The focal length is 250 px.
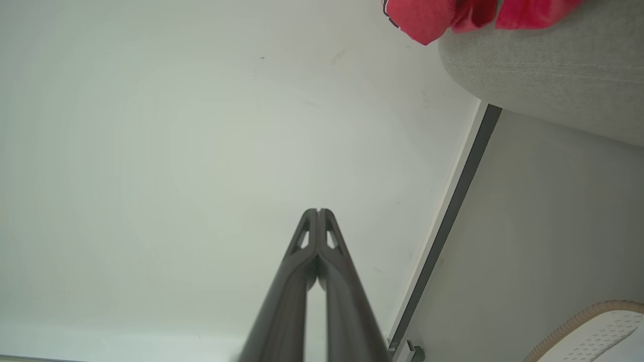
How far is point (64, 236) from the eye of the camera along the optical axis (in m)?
0.701

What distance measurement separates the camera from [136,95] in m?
0.543

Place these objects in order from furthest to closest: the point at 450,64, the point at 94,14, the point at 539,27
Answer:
the point at 94,14, the point at 450,64, the point at 539,27

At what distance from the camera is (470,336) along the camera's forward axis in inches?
26.69

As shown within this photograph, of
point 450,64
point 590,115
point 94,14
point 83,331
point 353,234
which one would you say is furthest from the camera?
point 83,331

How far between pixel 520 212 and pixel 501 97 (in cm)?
39.5

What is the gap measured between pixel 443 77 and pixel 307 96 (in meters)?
0.316

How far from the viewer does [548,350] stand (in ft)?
1.107

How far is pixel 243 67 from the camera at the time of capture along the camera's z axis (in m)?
0.532

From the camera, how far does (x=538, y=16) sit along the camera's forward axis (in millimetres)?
160

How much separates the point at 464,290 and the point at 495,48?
2.242 ft

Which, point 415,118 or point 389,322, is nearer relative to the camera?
point 415,118

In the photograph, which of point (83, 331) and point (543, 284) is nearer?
point (543, 284)

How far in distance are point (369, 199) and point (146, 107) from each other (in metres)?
0.603

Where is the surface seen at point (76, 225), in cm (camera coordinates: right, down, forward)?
(-71.1, 7.2, 68.8)

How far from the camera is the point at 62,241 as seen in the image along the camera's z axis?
2.320 feet

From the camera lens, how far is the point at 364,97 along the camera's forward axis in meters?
0.576

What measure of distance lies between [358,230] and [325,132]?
32.2cm

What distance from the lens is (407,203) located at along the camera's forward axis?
0.730 metres

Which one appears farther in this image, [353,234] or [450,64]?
[353,234]

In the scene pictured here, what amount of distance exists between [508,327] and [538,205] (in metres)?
0.292

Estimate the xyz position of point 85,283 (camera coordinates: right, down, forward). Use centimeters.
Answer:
(-79.6, 27.9, 79.8)

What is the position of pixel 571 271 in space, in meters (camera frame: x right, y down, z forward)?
(0.462, 0.129, 0.432)
